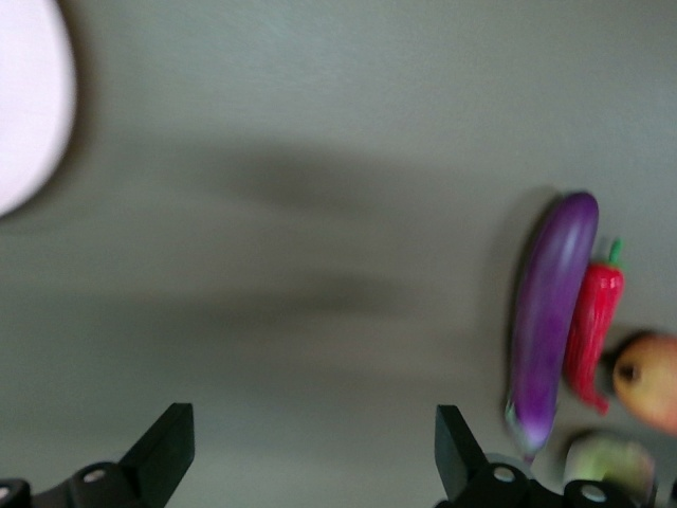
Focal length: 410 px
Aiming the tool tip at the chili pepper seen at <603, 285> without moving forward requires 20.2 cm right and 3.1 cm up.
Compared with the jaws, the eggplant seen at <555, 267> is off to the right.
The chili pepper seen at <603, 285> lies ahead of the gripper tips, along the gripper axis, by 13.8 cm.
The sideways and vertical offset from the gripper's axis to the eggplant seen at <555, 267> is 15.7 cm right and 4.6 cm up.
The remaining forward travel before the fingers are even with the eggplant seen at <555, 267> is 12.0 cm.
